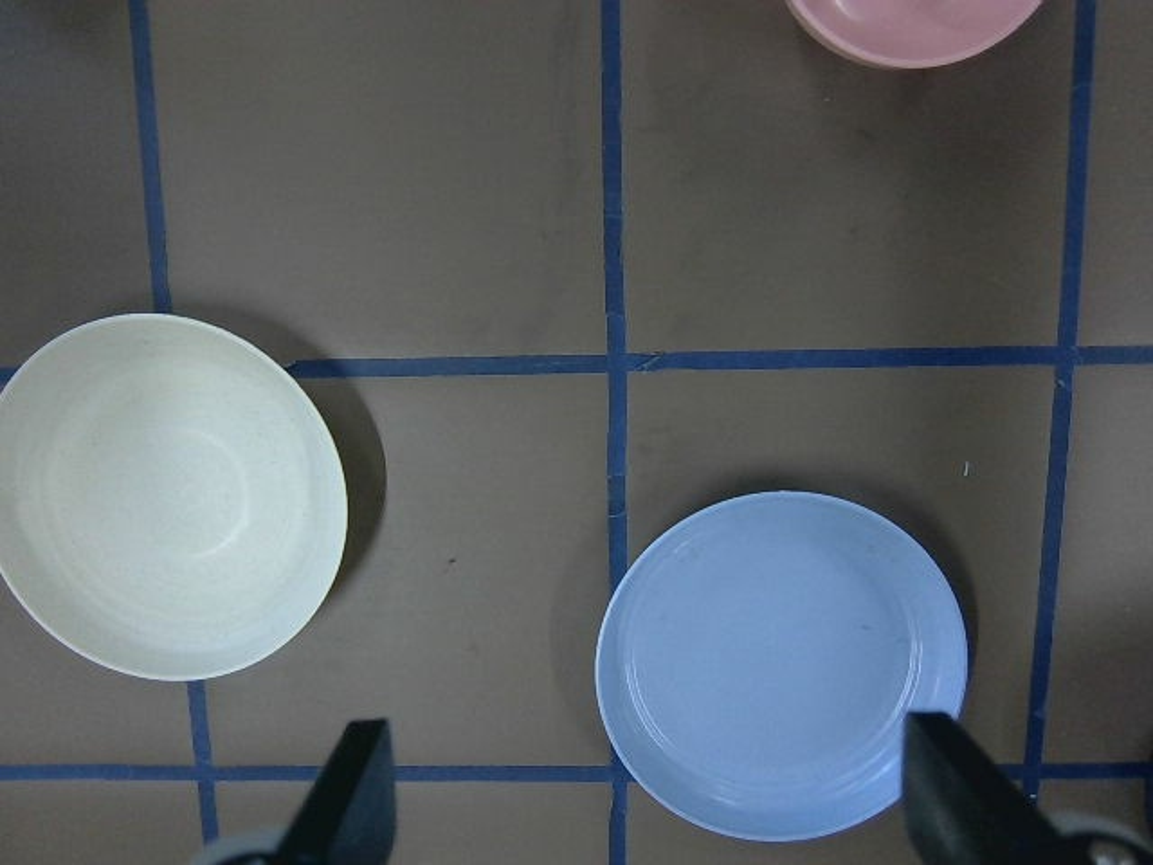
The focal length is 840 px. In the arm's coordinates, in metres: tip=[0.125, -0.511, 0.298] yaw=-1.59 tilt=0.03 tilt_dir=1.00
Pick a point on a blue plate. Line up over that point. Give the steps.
Blue plate: pixel (784, 662)
Spot straight below the gripper: (620, 485)
Error right in the picture: about 0.091 m
Error up in the picture: about -0.104 m
Picture right, in the arm's axes = (cos(yaw), sin(yaw)) = (cos(-1.59), sin(-1.59)) = (-0.019, -1.000)
Picture up, in the arm's axes = (-sin(yaw), cos(yaw)) = (1.000, -0.019)
Move = error right * picture right + error up * picture up = 0.091 * (-0.019, -1.000) + (-0.104) * (1.000, -0.019) = (-0.106, -0.089) m
New position = tip + move = (0.125, -0.511) + (-0.106, -0.089) = (0.019, -0.600) m
Length of the move = sqrt((-0.106)^2 + (-0.089)^2) = 0.138 m
Already lined up (within 0.02 m)? 0.138 >= 0.02, so no
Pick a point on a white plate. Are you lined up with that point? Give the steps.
White plate: pixel (164, 496)
Spot straight below the gripper: (620, 485)
Error right in the picture: about -0.254 m
Error up in the picture: about -0.001 m
Picture right, in the arm's axes = (cos(yaw), sin(yaw)) = (cos(-1.59), sin(-1.59)) = (-0.019, -1.000)
Picture up, in the arm's axes = (-sin(yaw), cos(yaw)) = (1.000, -0.019)
Move = error right * picture right + error up * picture up = -0.254 * (-0.019, -1.000) + (-0.001) * (1.000, -0.019) = (0.004, 0.254) m
New position = tip + move = (0.125, -0.511) + (0.004, 0.254) = (0.129, -0.257) m
Length of the move = sqrt(0.004^2 + 0.254^2) = 0.254 m
Lined up (within 0.02 m)? 0.254 >= 0.02, so no
